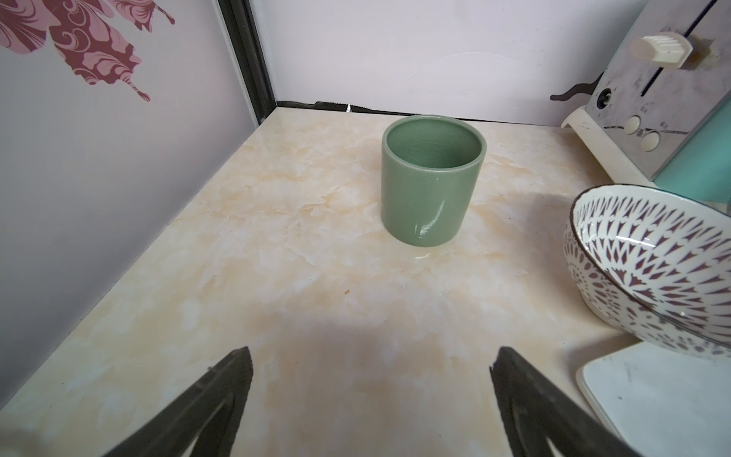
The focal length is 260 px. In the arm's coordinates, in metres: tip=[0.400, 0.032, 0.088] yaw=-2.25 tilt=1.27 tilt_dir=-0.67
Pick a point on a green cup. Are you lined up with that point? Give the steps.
Green cup: at (431, 185)
Going straight down, the gripper lands at: (368, 414)
Offset right in the image ≈ 0.046 m
Offset up in the image ≈ 0.114 m
Image right, in the arm's axes = (cos(yaw), sin(yaw)) = (cos(-2.25), sin(-2.25)) = (-0.628, -0.778)
Image up, in the arm's axes = (-sin(yaw), cos(yaw)) = (0.778, -0.628)
Move = offset right × image right + offset up × image up = 0.046 × (-0.628, -0.778) + 0.114 × (0.778, -0.628) = (0.060, -0.107) m
New position = tip + move = (0.400, 0.032) + (0.060, -0.107) = (0.460, -0.075) m
Distance to move = √(0.060² + (-0.107)²) = 0.123 m
Lined up (within 0.02 m)? 0.123 ≥ 0.02, so no
